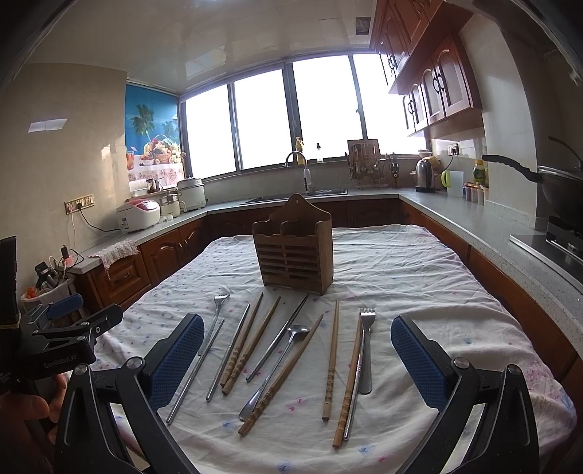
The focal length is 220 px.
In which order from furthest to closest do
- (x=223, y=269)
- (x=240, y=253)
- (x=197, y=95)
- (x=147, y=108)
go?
1. (x=197, y=95)
2. (x=147, y=108)
3. (x=240, y=253)
4. (x=223, y=269)

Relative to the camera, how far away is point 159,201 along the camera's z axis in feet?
5.055

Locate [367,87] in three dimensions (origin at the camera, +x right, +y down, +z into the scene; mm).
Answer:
(703, -1599, 1698)

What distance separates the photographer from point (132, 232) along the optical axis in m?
1.277

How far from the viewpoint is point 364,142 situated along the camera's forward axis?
1.633 m

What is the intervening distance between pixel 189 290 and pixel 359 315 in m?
0.395

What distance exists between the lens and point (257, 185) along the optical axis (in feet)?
7.004

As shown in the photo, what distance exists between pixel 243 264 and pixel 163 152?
2.101 m

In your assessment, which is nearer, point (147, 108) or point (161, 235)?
point (161, 235)

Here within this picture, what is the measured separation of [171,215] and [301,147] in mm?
1268

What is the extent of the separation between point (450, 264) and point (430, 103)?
125.4 centimetres

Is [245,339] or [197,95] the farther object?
[197,95]

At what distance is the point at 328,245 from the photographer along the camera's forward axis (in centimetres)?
43.1

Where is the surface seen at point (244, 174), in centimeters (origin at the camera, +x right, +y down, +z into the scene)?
(-51.4, -76.4, 212.7)

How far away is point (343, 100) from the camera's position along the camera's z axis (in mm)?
1808

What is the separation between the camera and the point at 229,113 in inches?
80.56

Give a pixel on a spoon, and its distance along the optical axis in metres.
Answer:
[297, 329], 0.326 metres

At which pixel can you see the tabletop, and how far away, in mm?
(419,277), 419 mm

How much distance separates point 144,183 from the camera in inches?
63.11

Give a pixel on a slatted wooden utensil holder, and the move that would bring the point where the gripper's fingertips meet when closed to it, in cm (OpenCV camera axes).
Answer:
(293, 252), offset (-0.5, -3.3, 29.5)
